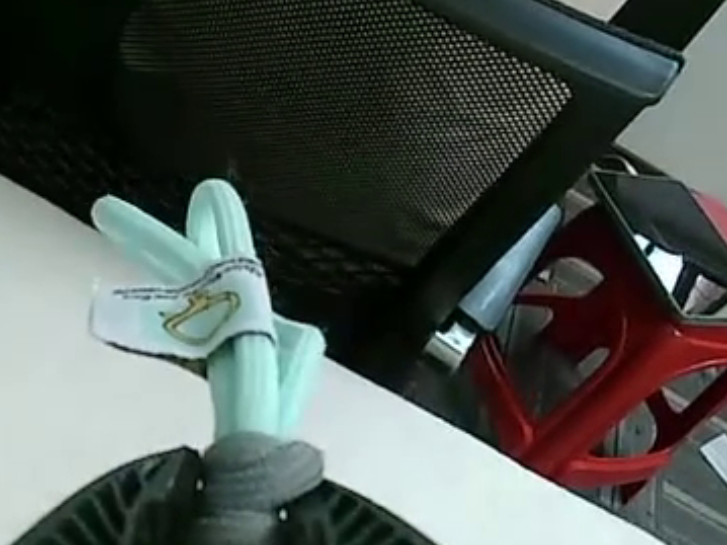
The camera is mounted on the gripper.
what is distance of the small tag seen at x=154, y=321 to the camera 160 mm
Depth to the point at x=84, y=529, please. 107 mm
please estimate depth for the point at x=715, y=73 2145 mm
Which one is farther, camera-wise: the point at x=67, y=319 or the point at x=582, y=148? The point at x=582, y=148
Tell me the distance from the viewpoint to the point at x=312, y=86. 545 mm
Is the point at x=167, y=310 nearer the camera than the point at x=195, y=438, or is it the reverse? The point at x=167, y=310
